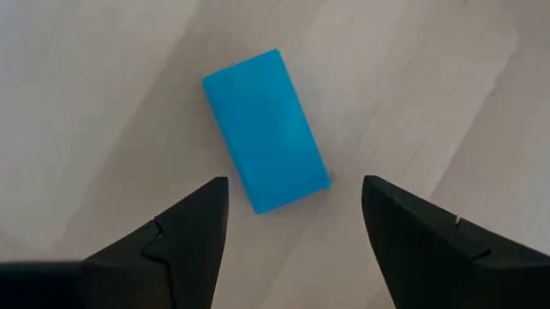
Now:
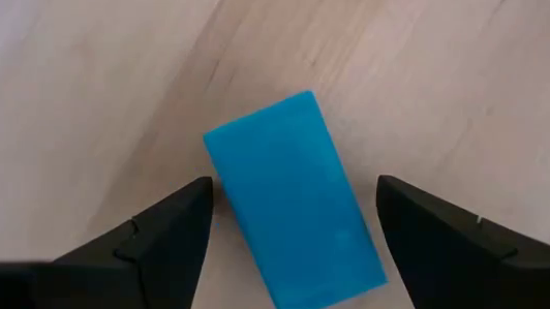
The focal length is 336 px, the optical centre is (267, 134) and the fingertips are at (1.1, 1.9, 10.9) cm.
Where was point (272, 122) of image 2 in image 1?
[251, 71]
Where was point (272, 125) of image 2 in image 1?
[251, 73]
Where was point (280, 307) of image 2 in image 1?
[254, 200]
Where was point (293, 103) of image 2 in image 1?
[265, 59]
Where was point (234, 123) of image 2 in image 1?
[224, 69]
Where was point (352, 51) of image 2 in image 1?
[309, 24]
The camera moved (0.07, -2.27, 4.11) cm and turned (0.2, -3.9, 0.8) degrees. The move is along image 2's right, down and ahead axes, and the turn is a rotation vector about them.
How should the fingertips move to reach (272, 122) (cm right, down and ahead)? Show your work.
In image 1: (251, 71)
Lens distortion: small
With the camera's turn undone = (251, 71) rotated by (-0.2, 3.9, -0.8) degrees = (273, 72)
Parallax in y = 72 - 122 = -50 px
Pixels from centre = 72 - 134 = -62 px
Depth = (focal length × move down - pixels from centre × move ahead) / parallax = (336 × (-2.27) - (-62) × 4.11) / (-50) = (-762.72 - (-254.82)) / (-50) = -507.9 / (-50) = 10.2 cm
Right of the camera = (x - centre x) × depth / focal length = (272 - 267) × 10.2 / 336 = 0.2 cm
Down from the camera = (y - centre y) × depth / focal length = (122 - 134) × 10.2 / 336 = -0.4 cm
Offset = (right, down, depth) - fingertips = (0.2, -0.4, 10.2) - (1.1, 1.9, 10.9) = (-0.9, -2.3, -0.7) cm
Is that point where the fingertips would close? no
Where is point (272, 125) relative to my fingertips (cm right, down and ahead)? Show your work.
In image 1: (251, 73)
Lens distortion: small
With the camera's turn undone = (251, 73) rotated by (-0.2, 3.9, -0.8) degrees = (273, 74)
Parallax in y = 74 - 125 = -51 px
Pixels from centre = 74 - 134 = -60 px
Depth = (focal length × move down - pixels from centre × move ahead) / parallax = (336 × (-2.27) - (-60) × 4.11) / (-51) = (-762.72 - (-246.6)) / (-51) = -516.12 / (-51) = 10.1 cm
Right of the camera = (x - centre x) × depth / focal length = (272 - 267) × 10.1 / 336 = 0.2 cm
Down from the camera = (y - centre y) × depth / focal length = (125 - 134) × 10.1 / 336 = -0.3 cm
Offset = (right, down, depth) - fingertips = (0.2, -0.3, 10.1) - (1.1, 1.9, 10.9) = (-0.9, -2.2, -0.8) cm
Is that point where the fingertips would close? no
